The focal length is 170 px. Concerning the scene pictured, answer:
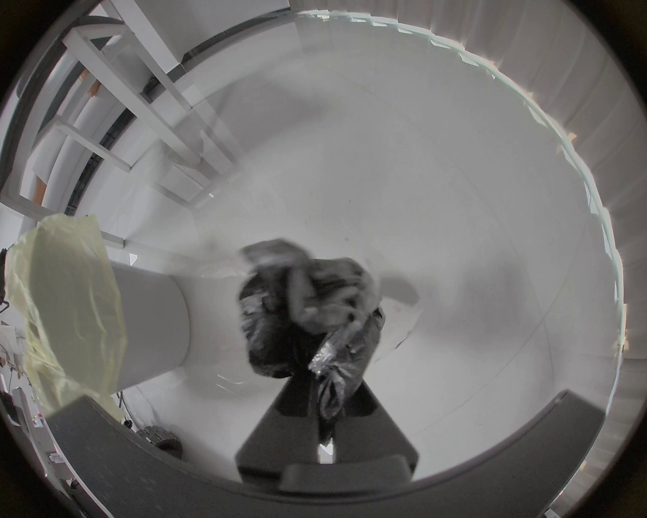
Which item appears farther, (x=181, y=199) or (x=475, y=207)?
(x=181, y=199)

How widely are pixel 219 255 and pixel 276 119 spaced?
0.290 meters

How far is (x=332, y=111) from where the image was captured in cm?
27.7

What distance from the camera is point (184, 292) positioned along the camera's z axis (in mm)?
248

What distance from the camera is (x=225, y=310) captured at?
23.2cm

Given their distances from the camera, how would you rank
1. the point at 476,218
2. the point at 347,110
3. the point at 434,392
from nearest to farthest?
the point at 434,392 → the point at 476,218 → the point at 347,110

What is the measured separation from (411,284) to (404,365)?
0.103 m

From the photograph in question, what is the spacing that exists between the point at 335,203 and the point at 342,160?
0.078 metres

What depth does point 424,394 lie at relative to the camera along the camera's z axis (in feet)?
0.563

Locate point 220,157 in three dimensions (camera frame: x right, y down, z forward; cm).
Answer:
(-21.0, -20.8, 29.5)

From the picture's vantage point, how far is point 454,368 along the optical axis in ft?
0.566

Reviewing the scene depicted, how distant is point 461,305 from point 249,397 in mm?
320

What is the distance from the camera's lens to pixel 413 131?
0.804 ft

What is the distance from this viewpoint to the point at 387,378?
184 mm

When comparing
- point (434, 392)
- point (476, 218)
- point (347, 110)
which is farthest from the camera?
point (347, 110)

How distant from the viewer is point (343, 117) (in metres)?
0.270

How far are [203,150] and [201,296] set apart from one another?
0.329 meters

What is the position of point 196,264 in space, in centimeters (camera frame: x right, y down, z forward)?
(-21.3, 0.8, 25.5)

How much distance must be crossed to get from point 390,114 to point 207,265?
1.384 feet

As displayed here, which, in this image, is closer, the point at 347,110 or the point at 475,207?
the point at 475,207

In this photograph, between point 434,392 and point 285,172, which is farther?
point 285,172

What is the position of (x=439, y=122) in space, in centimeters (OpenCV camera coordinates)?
(22.5, -26.4, 24.3)

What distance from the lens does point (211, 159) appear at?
29.9 centimetres
